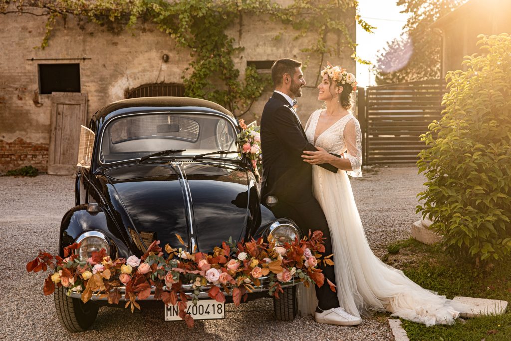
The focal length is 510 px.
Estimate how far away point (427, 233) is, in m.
6.176
